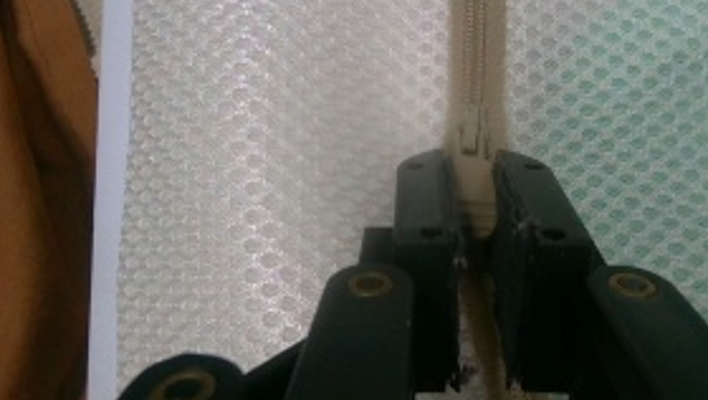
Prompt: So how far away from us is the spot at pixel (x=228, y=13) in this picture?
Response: 0.132 meters

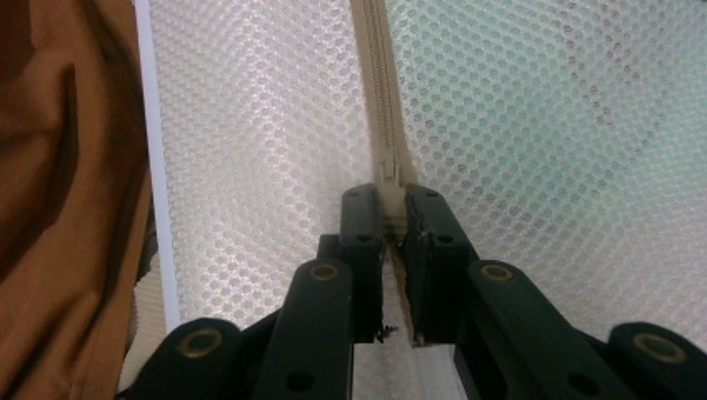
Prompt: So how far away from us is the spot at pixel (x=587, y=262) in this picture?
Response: 0.131 meters

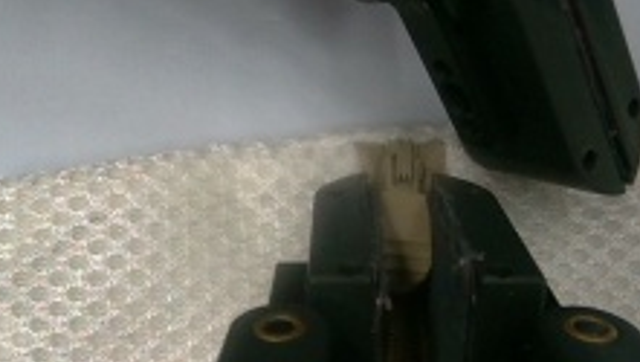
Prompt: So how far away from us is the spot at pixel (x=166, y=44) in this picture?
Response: 0.133 meters

